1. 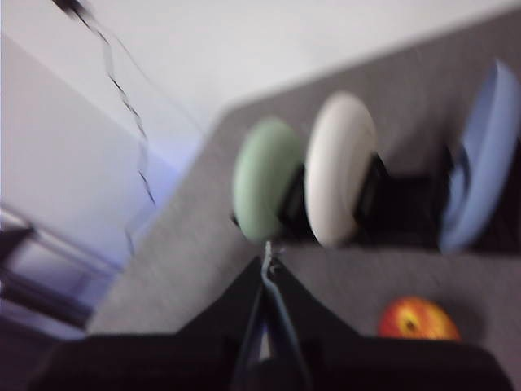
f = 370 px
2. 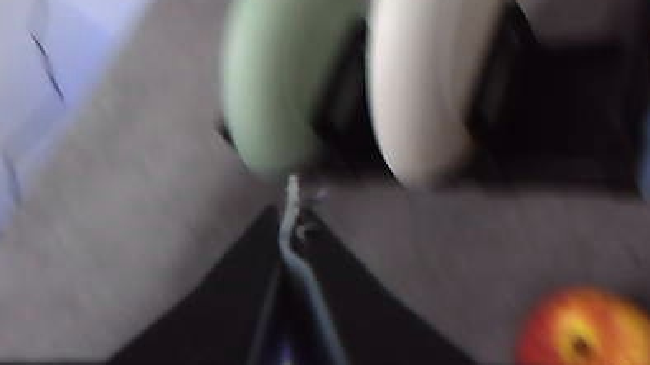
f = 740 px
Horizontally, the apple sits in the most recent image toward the right.
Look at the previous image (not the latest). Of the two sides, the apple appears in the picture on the right.
